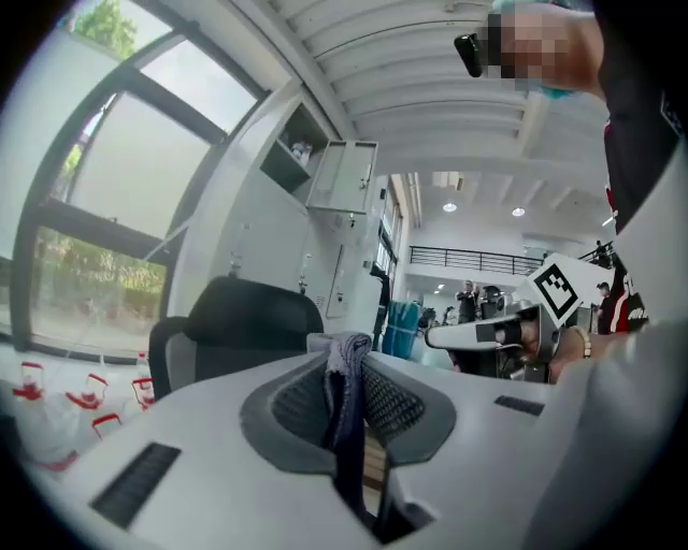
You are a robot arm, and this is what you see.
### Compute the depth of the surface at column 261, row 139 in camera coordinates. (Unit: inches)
17.9 in

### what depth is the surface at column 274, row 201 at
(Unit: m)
0.512 m

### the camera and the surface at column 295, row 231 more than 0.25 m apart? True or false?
true

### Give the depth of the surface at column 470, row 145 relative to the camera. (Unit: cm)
116.2 cm

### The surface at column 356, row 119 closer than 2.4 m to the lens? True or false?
true

